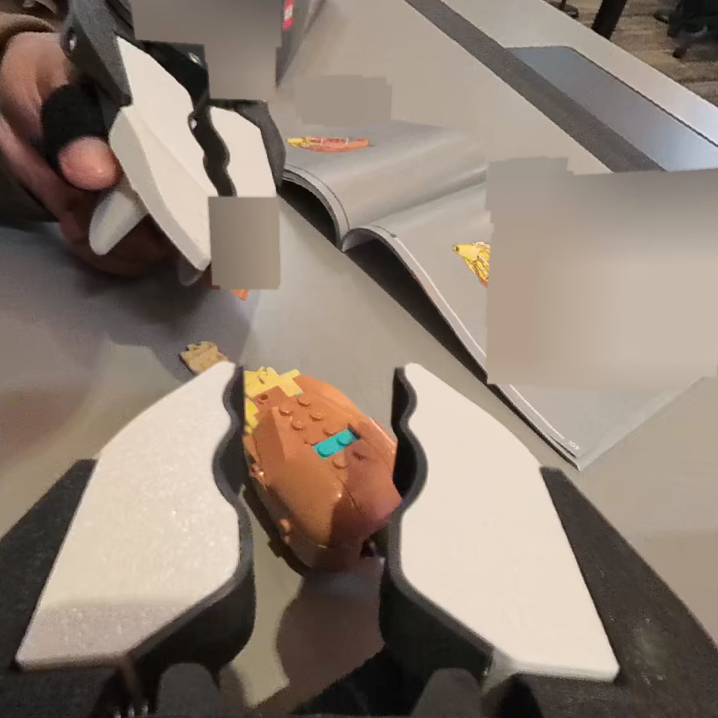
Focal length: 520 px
Q: Can you tell how far the spot at [610, 513] is from the camera?
A: 22.2 centimetres
Q: How far back from the lens is the spot at [73, 330]?
A: 24.6 centimetres
Q: I'd like to know the distance between the spot at [688, 633] and the spot at [8, 253].
A: 32.9 centimetres
Q: Estimate the camera's range to the spot at [666, 650].
A: 6.5 centimetres
